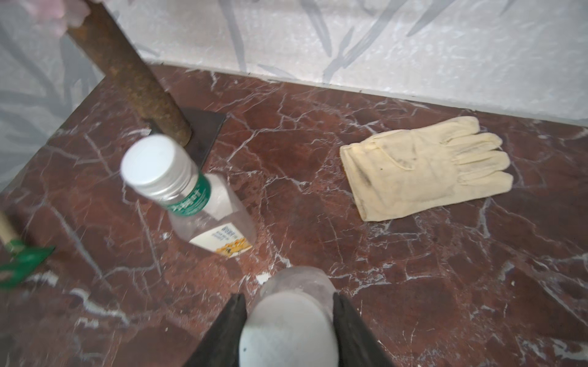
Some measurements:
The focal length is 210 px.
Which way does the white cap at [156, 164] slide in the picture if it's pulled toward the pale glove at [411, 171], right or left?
right
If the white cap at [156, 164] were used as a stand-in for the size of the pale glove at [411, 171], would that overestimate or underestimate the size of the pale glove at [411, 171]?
underestimate
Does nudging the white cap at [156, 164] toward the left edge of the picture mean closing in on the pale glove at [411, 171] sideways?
no
